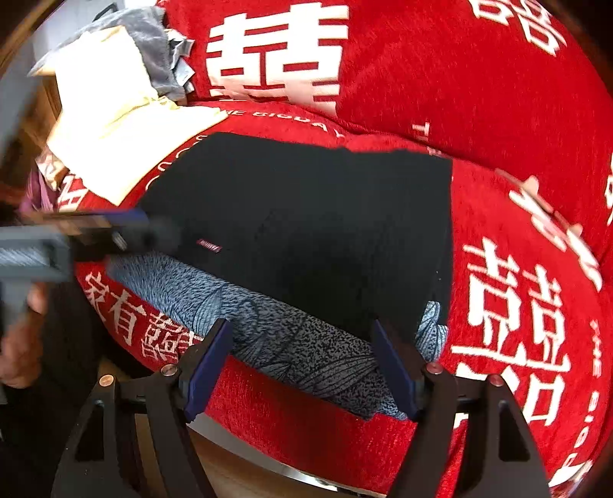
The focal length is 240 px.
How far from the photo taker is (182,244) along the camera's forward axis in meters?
0.16

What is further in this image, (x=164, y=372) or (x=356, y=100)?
(x=356, y=100)

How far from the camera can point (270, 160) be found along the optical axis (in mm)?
203

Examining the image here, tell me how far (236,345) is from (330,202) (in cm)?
11.6

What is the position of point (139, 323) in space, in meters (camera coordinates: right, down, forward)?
(-0.174, 0.068, 0.207)

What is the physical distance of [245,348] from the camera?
0.406 feet

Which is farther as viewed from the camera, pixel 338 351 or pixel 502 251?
pixel 502 251

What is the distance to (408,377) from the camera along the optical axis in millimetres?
68

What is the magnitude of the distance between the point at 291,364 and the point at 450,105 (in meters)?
0.44

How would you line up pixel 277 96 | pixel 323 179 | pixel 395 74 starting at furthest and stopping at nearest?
pixel 277 96, pixel 395 74, pixel 323 179

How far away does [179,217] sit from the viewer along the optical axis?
17.5cm

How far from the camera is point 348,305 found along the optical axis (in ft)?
0.41

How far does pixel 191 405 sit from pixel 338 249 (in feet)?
0.38

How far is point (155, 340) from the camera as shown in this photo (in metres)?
0.20

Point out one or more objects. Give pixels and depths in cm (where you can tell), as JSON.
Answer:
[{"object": "red cover", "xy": [517, 215]}, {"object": "small label", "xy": [209, 245], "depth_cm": 15.8}, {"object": "pale yellow garment", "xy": [115, 126]}, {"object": "black pants", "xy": [307, 230], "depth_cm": 15.7}, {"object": "speckled blue-grey cloth", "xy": [291, 337], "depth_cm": 12.0}]

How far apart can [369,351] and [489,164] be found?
1.452 ft

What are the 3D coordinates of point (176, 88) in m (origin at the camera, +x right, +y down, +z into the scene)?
(-0.309, -0.428, 0.411)

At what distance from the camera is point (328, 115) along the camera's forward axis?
435 millimetres
